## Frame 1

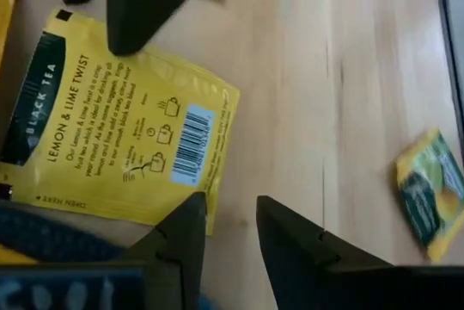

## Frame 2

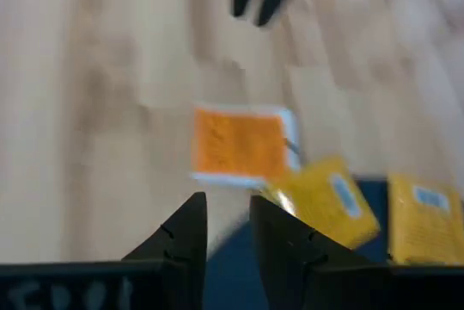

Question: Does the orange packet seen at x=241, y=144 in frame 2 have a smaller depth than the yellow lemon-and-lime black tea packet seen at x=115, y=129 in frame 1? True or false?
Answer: false

